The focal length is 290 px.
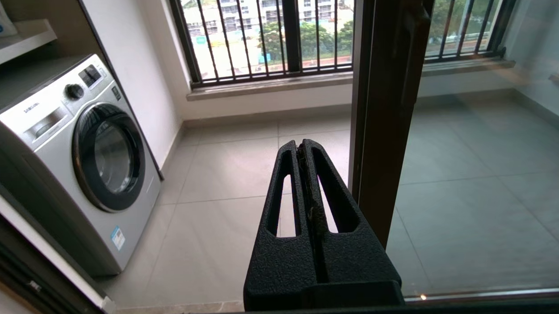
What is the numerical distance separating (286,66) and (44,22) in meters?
1.335

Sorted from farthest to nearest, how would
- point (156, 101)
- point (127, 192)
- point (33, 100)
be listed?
point (156, 101), point (127, 192), point (33, 100)

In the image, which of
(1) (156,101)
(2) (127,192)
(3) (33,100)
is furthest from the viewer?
(1) (156,101)

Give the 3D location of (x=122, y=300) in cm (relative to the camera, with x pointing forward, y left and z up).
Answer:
(124.0, 68.6, -62.8)

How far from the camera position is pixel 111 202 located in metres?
1.197

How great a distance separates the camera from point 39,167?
36.99 inches

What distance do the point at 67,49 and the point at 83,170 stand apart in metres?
0.652

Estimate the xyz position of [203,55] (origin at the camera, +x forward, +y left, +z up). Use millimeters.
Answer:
(1987, 527, 705)

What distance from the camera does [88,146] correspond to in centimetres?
110.4

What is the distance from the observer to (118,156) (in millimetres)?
1316

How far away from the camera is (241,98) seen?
79.12 inches

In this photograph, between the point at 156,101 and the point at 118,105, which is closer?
the point at 118,105

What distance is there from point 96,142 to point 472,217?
1708 mm

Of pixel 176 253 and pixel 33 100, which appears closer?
pixel 33 100

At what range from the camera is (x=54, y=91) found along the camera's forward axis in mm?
1022

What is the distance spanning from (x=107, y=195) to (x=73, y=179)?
0.164 meters

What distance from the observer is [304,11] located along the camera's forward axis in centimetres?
181.4

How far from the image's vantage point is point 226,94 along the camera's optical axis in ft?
6.513

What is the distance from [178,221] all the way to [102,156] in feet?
1.702

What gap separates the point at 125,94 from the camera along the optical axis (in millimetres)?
1446

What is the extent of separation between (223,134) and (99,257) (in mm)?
1048

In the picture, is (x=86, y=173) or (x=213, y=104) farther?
(x=213, y=104)

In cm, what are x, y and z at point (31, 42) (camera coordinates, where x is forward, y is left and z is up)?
(115.4, 100.8, 46.5)
